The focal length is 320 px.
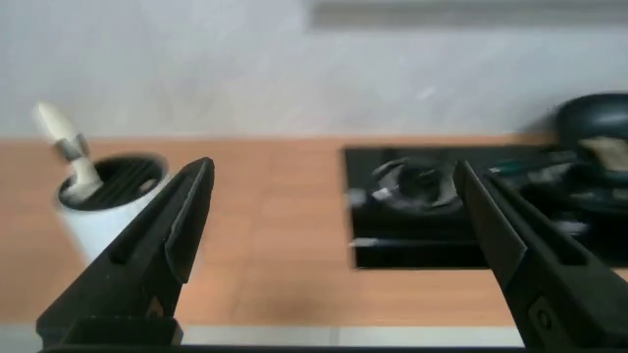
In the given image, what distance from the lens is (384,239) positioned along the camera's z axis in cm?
55.9

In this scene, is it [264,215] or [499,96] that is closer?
[264,215]

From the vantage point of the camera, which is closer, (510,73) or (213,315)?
(213,315)

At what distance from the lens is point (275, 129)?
2.960ft

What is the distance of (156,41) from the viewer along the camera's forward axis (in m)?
0.759

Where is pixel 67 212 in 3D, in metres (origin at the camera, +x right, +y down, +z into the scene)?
(-0.318, 0.046, 0.410)

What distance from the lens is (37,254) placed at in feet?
1.826

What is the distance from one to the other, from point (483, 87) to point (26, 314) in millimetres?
1033

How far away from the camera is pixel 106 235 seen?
0.428 meters

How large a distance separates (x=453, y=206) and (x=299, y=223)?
0.294 m

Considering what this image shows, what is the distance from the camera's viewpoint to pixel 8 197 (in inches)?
27.37

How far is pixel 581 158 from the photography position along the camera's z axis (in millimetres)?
637

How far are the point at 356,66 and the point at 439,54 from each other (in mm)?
201

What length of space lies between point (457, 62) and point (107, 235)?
817 millimetres

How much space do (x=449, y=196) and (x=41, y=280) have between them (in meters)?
0.729

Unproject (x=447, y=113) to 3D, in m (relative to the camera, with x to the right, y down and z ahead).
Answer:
(0.371, -0.175, 0.873)

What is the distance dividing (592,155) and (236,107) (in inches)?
31.93

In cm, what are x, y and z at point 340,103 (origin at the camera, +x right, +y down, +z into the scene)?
(7.6, -19.7, 85.5)

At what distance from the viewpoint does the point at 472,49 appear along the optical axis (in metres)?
0.767

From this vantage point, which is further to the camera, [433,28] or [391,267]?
[433,28]

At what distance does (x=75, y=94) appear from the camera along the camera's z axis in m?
0.846
